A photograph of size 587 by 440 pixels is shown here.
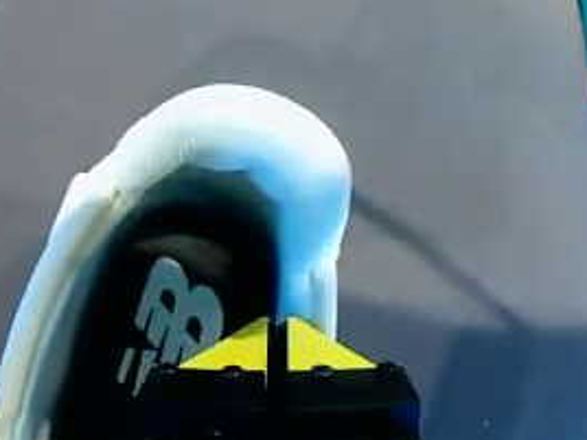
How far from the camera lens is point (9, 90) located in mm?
168

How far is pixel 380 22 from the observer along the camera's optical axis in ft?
0.844

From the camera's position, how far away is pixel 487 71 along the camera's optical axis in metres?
0.290

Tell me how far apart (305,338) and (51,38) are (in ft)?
0.580

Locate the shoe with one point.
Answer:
(204, 125)

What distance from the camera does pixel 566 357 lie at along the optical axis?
10.58 inches

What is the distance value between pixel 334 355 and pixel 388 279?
141 millimetres

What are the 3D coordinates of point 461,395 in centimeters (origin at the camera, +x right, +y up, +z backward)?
(9.1, -9.8, -22.9)

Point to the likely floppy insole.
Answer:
(169, 307)

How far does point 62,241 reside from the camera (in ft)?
0.302

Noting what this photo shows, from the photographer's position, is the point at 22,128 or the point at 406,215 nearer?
the point at 22,128

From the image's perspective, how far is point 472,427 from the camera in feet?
0.748

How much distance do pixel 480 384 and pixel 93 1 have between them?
288 millimetres

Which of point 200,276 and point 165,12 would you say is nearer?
point 200,276

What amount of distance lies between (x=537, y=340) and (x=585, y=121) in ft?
0.658

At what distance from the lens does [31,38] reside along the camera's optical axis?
0.573 ft

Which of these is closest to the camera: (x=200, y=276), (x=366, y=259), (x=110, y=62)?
(x=200, y=276)

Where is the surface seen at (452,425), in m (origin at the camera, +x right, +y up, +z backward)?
(0.085, -0.114, -0.223)

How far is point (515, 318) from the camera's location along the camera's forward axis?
25.5 cm
